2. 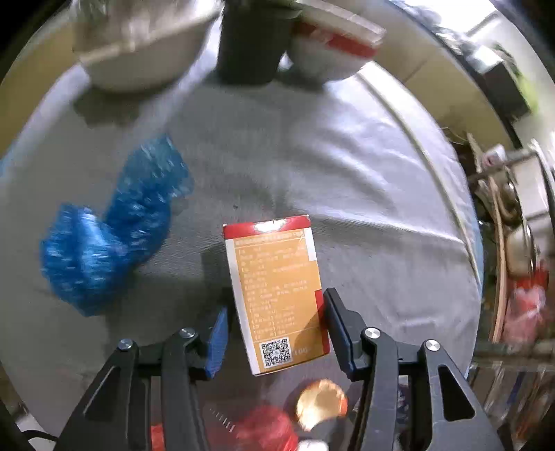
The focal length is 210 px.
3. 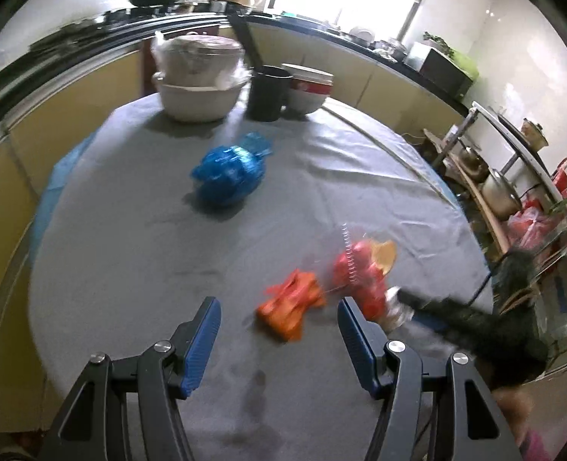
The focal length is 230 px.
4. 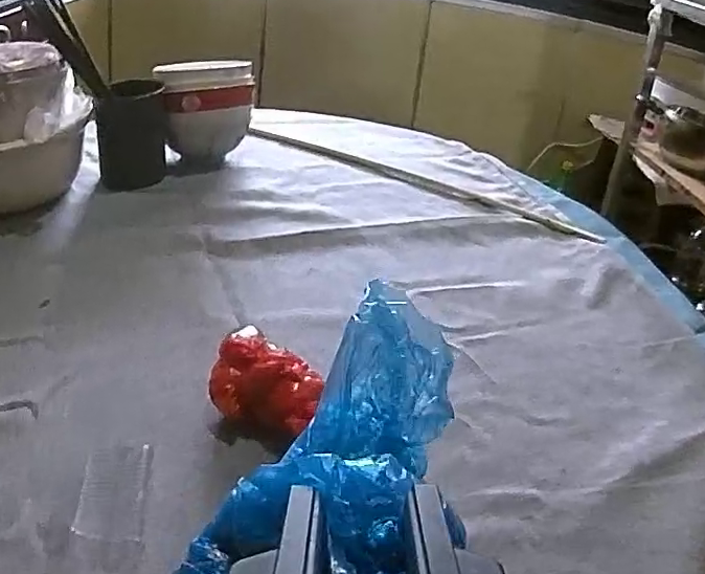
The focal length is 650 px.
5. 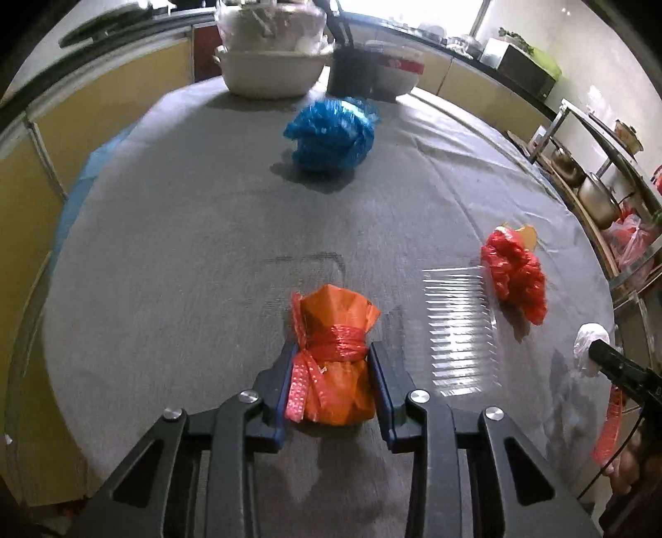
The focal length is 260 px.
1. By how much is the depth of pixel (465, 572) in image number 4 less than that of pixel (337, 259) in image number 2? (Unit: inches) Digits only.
3.6
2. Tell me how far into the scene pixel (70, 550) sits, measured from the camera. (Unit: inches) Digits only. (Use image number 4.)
11.4
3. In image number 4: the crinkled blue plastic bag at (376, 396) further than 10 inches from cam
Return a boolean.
false
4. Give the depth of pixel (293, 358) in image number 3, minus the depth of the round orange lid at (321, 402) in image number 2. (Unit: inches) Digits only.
2.7
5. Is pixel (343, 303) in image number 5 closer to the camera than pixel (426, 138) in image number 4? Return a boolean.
true
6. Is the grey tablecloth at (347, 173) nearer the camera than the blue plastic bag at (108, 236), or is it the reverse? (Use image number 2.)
blue plastic bag
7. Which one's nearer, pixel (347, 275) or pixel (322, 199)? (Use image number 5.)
pixel (347, 275)
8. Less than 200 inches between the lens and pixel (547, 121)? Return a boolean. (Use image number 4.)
true
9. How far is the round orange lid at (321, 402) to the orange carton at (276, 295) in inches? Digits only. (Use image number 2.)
4.6
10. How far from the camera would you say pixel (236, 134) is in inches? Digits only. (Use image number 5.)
9.1
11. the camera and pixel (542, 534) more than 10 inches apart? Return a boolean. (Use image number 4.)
true
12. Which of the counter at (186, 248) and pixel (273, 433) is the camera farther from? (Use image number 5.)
counter at (186, 248)
